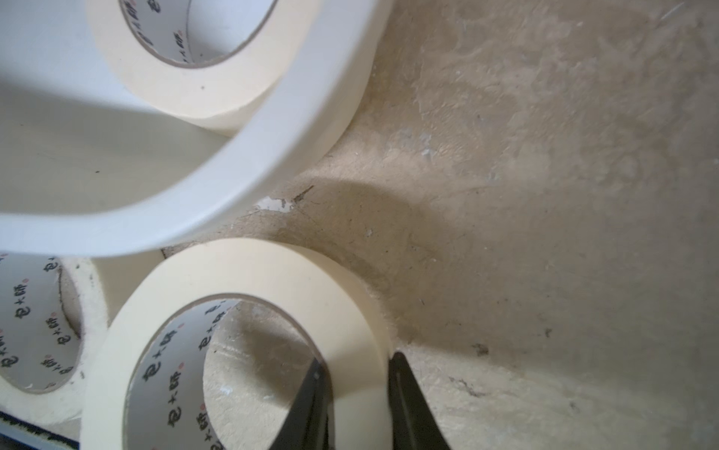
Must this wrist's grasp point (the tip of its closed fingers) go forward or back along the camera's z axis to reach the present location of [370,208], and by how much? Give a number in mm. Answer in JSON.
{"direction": "forward", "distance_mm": 42}

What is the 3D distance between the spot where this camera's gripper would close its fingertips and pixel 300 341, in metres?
0.064

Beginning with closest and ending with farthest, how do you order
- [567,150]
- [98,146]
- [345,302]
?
[345,302], [567,150], [98,146]

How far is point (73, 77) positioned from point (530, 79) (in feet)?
0.875

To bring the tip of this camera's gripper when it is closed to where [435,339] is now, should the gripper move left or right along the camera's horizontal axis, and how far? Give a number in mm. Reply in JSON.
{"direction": "right", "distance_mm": 41}

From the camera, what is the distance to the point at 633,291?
119 mm

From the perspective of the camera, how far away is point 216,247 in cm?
8.6

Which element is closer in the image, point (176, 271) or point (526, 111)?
point (176, 271)

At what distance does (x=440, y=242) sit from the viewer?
0.133 m

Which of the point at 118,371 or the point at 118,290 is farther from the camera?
the point at 118,290

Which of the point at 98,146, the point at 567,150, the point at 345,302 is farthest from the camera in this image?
the point at 98,146

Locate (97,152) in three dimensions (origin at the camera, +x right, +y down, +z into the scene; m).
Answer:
(-0.158, -0.041, 0.153)

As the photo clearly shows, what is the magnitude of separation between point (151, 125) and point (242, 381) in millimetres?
155

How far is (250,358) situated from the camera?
0.504ft

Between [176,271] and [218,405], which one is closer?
[176,271]

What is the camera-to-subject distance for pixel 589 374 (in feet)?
0.410

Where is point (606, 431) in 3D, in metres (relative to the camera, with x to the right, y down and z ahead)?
(0.123, 0.096, 0.125)

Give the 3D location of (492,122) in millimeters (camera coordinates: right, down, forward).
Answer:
(66, -47, 125)

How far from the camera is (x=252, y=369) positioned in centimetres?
15.4

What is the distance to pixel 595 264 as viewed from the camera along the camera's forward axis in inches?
4.78

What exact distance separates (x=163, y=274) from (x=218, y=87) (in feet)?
0.236

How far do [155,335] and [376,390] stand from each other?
0.271ft

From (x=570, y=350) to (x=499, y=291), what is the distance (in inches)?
1.68

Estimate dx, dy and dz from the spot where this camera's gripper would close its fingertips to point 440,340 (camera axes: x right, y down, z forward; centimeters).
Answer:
(4.4, 0.7, 4.1)

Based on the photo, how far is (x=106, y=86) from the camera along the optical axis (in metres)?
0.156

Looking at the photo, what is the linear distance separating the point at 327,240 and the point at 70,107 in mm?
185

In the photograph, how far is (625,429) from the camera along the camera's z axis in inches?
4.87
